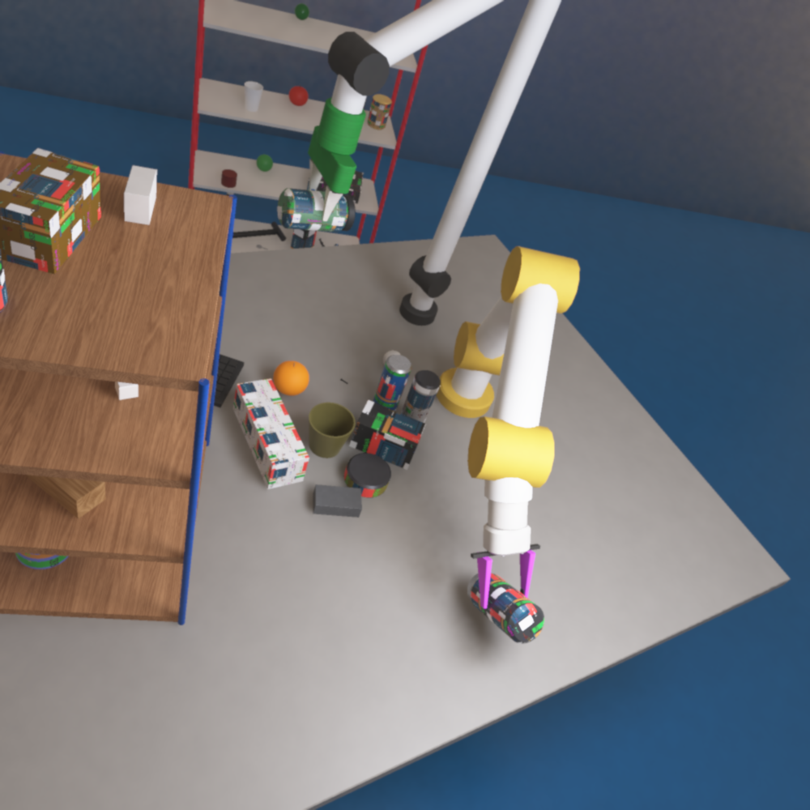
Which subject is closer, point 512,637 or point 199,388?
point 199,388

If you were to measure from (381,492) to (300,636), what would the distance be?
320 mm

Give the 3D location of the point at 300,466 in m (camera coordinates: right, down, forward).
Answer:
(-0.188, 0.111, 1.294)

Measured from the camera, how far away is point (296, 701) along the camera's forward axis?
1060mm

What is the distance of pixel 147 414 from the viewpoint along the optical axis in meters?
0.900

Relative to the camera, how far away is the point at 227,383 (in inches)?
56.34

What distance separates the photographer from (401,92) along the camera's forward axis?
3.738 metres

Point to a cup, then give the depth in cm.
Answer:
(329, 424), 141.0 cm

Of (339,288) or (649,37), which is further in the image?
(649,37)

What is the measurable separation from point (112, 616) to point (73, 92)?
10.762 ft

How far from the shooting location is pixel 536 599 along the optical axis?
129.1 centimetres

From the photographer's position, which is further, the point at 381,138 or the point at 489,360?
the point at 381,138

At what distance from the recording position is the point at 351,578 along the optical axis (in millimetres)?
1222

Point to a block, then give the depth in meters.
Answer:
(337, 500), 1.290 meters

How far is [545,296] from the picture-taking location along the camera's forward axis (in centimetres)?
120.3

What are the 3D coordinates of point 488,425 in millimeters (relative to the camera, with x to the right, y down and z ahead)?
(125, 31, 1081)

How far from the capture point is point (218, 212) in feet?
3.081

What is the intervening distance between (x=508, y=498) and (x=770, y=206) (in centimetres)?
435.0

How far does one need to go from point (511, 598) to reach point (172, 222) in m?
0.728
